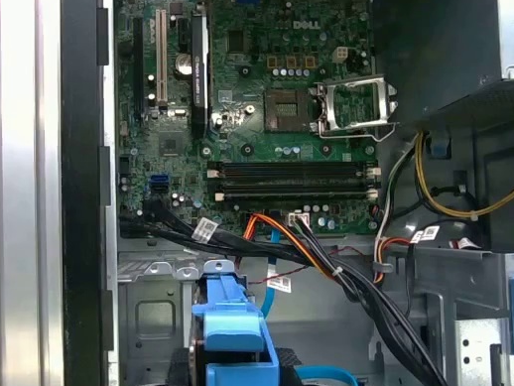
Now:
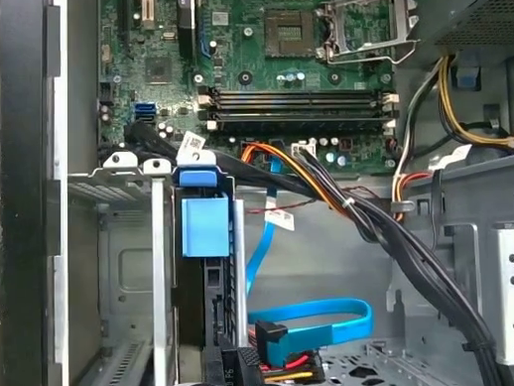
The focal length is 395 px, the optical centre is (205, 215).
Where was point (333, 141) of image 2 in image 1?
[324, 208]
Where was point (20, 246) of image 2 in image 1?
[82, 346]
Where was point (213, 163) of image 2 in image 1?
[232, 269]
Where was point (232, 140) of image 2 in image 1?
[236, 207]
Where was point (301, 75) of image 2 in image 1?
[296, 149]
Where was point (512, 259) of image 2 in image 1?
[465, 344]
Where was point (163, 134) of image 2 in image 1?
[176, 202]
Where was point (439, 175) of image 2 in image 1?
[413, 248]
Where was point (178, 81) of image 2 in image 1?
[188, 153]
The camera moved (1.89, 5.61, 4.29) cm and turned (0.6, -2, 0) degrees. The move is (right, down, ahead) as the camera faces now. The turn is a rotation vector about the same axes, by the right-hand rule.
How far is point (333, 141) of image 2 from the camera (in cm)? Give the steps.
In image 1: (324, 208)
Lens distortion: small
Without the rotation = (324, 208) rotated by (-0.6, 2, 0) degrees = (339, 212)
Parallax in y = 212 - 141 = 71 px
Pixels from centre = 212 - 215 = -3 px
Depth = (focal length × move down - pixels from centre × move ahead) / parallax = (395 × 5.61 - (-3) × 4.29) / 71 = (2215.95 - (-12.87)) / 71 = 2228.82 / 71 = 31.4 cm
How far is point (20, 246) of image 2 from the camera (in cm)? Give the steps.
In image 1: (82, 346)
Lens distortion: small
Without the rotation = (82, 346) rotated by (-0.6, 2, 0) degrees = (97, 349)
Parallax in y = 349 - 246 = 103 px
Pixels from centre = 349 - 215 = 134 px
Depth = (focal length × move down - pixels from centre × move ahead) / parallax = (395 × 5.61 - 134 × 4.29) / 103 = (2215.95 - 574.86) / 103 = 1641.09 / 103 = 15.9 cm
